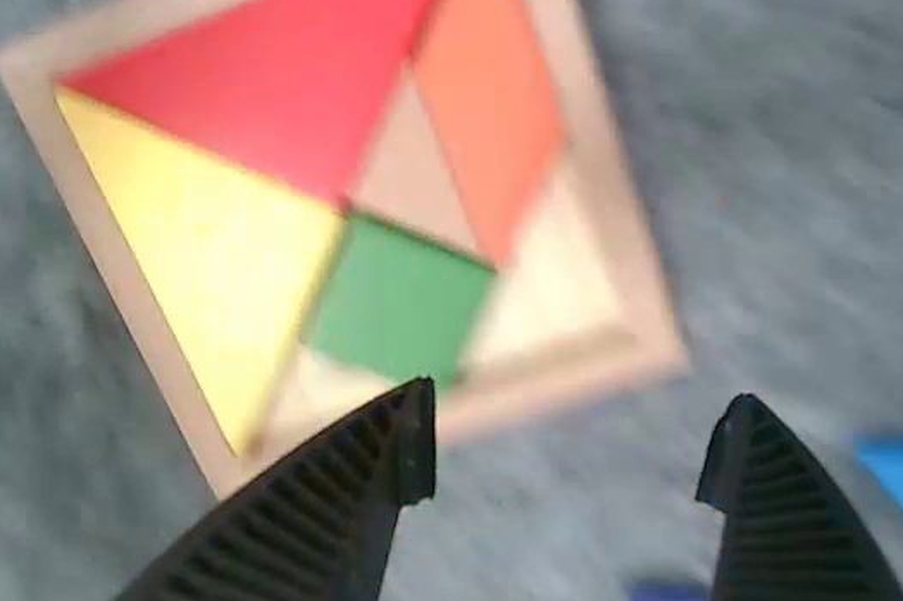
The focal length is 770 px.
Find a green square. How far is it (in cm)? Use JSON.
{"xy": [400, 305], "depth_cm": 18.1}
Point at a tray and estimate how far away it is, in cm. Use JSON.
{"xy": [604, 176], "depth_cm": 16.9}
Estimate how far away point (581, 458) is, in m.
0.20
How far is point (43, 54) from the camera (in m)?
0.17
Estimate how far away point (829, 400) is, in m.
0.19
